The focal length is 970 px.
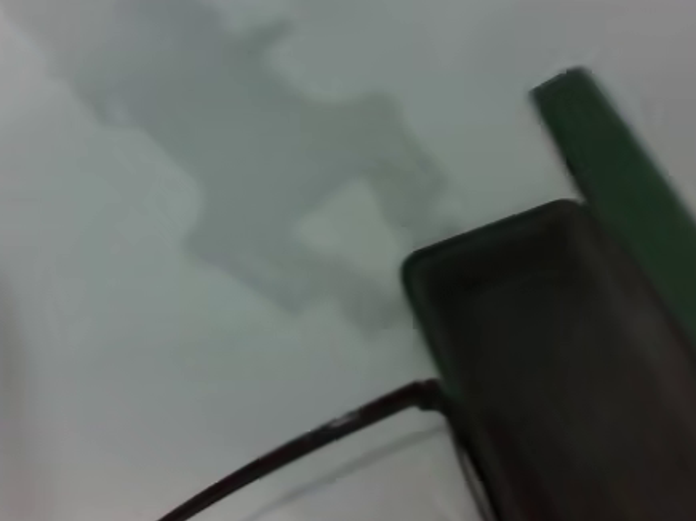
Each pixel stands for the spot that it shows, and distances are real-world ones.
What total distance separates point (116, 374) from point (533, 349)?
0.141 meters

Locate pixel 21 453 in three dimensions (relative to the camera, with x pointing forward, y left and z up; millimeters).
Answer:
(321, 108, -64)

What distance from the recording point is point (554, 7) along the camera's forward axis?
0.398 meters

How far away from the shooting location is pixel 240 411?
0.319 metres

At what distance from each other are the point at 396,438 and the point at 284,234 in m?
0.089

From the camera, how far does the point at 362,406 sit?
316 mm

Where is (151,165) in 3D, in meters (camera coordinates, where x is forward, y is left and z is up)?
(0.379, 0.077, 0.038)

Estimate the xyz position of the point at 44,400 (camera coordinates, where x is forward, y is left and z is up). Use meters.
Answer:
(0.330, 0.104, -0.048)

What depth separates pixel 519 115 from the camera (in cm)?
37.0

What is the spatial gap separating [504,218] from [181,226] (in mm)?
119

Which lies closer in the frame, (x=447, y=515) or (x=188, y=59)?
(x=447, y=515)

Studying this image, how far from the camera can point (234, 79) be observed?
39.9 cm

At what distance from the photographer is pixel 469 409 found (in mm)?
305

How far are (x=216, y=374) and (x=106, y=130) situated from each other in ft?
0.411

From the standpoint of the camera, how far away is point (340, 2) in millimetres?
415

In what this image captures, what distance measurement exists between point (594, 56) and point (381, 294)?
13.3 centimetres

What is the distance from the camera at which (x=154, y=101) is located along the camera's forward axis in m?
0.398

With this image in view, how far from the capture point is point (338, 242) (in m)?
0.349

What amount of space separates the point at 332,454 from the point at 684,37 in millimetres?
214
